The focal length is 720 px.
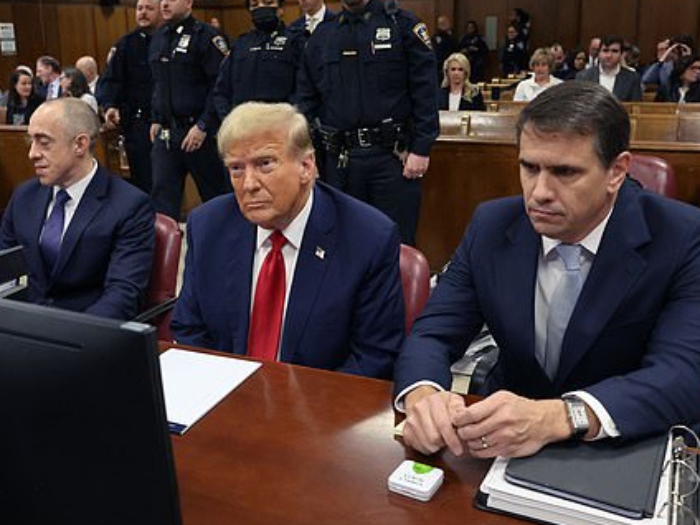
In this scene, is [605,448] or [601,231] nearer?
[605,448]

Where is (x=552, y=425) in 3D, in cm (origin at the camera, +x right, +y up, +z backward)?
(32, -26, -118)

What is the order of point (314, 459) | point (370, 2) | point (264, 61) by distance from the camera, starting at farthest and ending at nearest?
point (264, 61) → point (370, 2) → point (314, 459)

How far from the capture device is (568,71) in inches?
390

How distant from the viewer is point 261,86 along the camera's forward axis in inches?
177

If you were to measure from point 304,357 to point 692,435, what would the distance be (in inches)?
33.9

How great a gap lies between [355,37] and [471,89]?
2.87m

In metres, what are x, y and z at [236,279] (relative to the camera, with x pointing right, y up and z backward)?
(-0.29, -0.04, -1.83)

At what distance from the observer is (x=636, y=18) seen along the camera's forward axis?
1139 cm

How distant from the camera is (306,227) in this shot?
5.99 feet

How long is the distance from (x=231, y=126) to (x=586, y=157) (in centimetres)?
85

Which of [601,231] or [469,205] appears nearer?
[601,231]

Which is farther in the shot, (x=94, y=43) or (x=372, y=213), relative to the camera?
(x=94, y=43)

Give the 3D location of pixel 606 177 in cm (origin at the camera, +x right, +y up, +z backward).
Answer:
(51, 17, -150)

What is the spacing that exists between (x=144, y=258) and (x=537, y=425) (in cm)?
146

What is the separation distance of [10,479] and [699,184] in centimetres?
366

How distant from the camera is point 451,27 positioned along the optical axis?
39.2ft

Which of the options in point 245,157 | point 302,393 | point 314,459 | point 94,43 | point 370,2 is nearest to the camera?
point 314,459

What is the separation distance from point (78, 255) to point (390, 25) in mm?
2060

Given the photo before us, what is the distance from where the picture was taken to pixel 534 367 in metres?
1.61

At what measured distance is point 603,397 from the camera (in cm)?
120

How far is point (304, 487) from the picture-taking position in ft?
3.67

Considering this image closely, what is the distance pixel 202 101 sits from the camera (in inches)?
191
